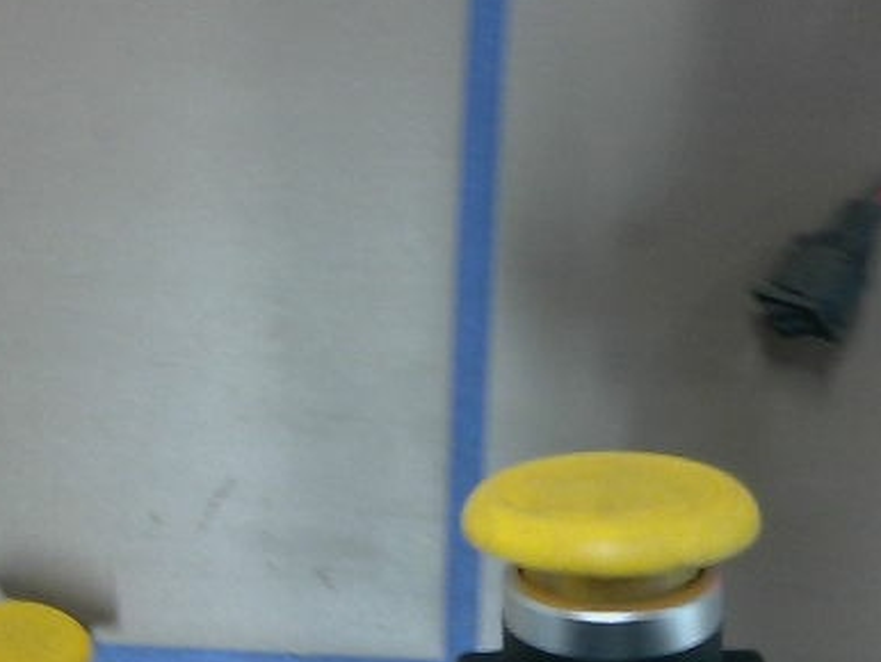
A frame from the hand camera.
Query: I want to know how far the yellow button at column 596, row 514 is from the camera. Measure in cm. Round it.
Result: about 14 centimeters
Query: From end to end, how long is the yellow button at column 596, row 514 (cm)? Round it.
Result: about 4 centimeters
